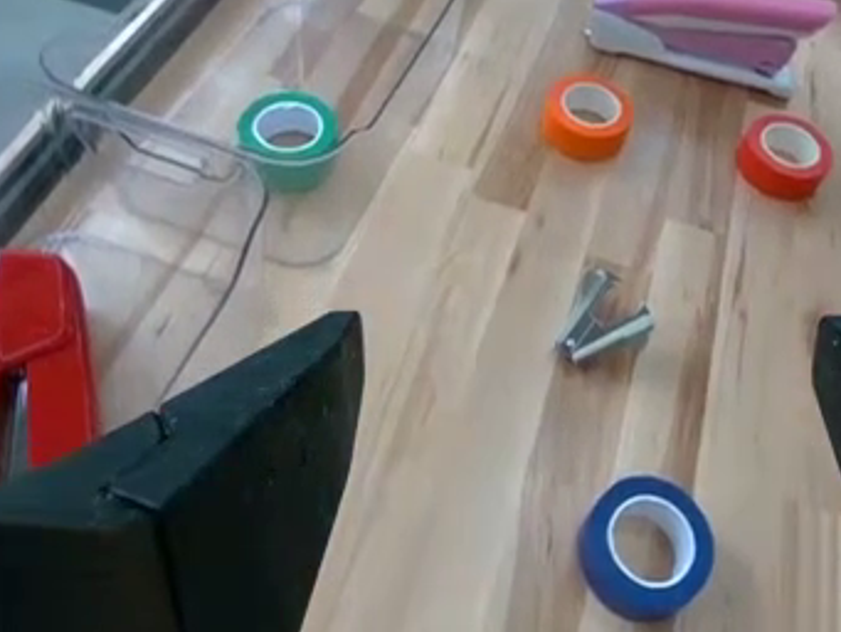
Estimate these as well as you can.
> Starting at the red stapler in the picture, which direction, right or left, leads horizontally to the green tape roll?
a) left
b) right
b)
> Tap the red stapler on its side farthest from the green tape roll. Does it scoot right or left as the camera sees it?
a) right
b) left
a)
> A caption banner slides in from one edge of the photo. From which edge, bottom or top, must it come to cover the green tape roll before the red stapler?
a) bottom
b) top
b)
